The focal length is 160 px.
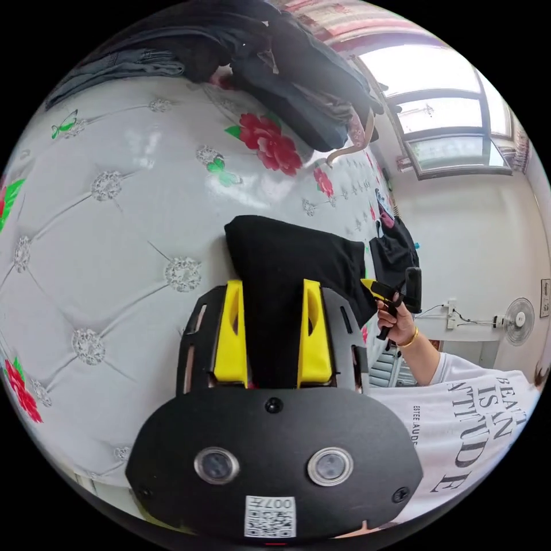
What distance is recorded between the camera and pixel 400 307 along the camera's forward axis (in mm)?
284

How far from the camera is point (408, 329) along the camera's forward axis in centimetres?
29.5
